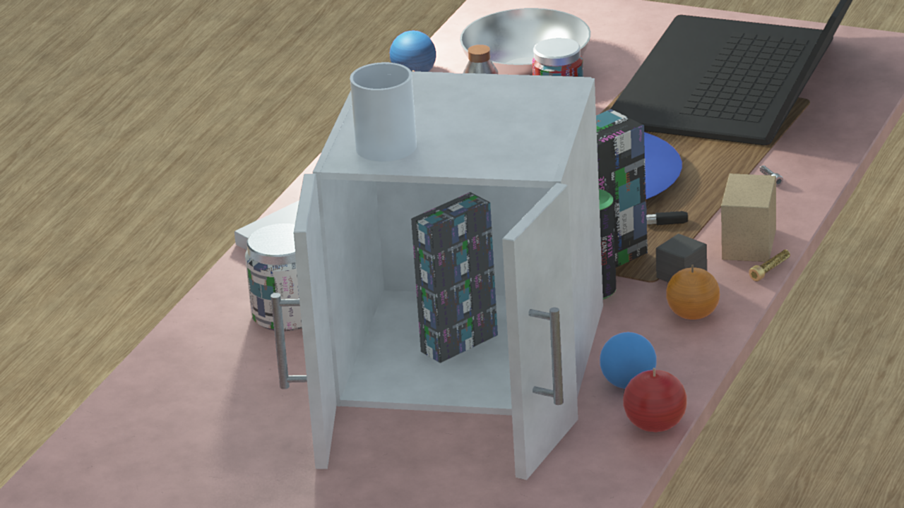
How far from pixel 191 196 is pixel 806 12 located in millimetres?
1401

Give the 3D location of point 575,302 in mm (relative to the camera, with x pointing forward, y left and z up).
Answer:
(3554, -143, -56)

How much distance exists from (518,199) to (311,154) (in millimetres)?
2242

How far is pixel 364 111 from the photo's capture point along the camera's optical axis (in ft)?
11.322

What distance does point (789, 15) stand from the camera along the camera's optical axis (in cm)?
635.9

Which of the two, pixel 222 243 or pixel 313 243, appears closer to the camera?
pixel 313 243

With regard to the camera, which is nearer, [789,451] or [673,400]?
[673,400]

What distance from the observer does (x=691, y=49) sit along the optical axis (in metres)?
4.362

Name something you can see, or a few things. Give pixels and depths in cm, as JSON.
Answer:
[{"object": "bolt", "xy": [768, 265], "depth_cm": 382.0}]

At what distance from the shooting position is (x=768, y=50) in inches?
170.94

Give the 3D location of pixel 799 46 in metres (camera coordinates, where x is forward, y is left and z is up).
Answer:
(4.348, -0.492, 0.294)

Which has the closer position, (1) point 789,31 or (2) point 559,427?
(2) point 559,427

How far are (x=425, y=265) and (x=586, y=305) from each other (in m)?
0.198

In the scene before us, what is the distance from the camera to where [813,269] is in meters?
5.446

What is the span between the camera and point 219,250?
5.628m

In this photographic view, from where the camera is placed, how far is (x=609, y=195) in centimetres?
374.8

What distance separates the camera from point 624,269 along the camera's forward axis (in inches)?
151.65

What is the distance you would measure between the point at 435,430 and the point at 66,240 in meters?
2.254
